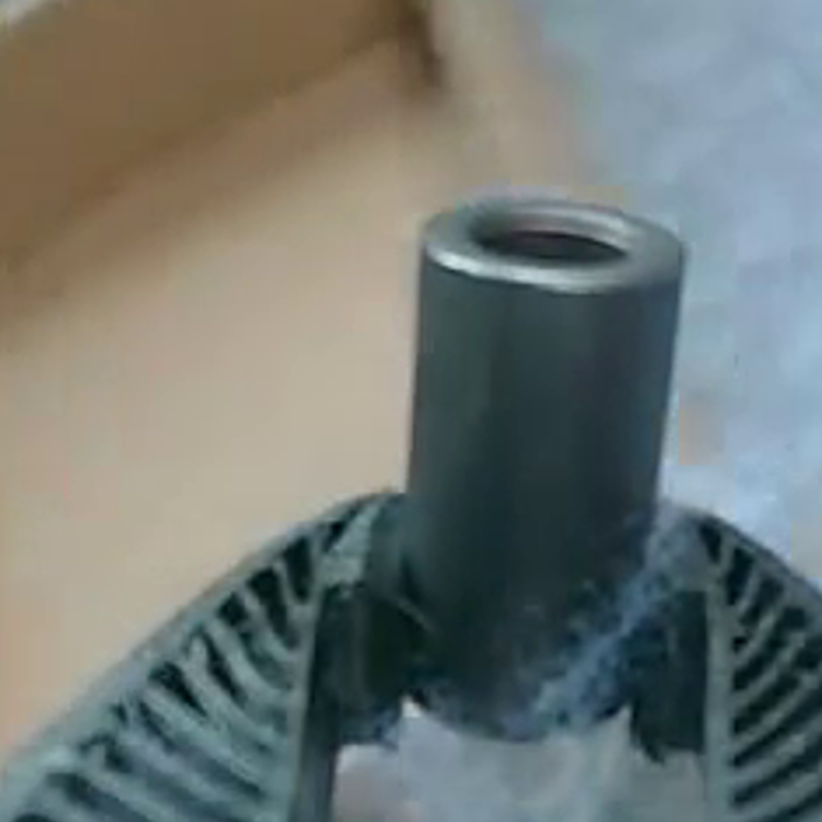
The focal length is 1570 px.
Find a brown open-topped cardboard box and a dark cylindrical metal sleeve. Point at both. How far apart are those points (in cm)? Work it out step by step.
Brown open-topped cardboard box: at (57, 330), depth ~ 30.7 cm
Dark cylindrical metal sleeve: at (547, 295), depth ~ 10.3 cm
Offset across the image ~ 10.4 cm
Depth offset = 30.7 - 10.3 = 20.4 cm
Straight-line distance = sqrt(offset across the image**2 + depth offset**2) = sqrt(10.4**2 + 20.4**2) = 22.9 cm
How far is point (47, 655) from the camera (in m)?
0.277
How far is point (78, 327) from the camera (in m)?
0.305
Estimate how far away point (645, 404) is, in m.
0.109
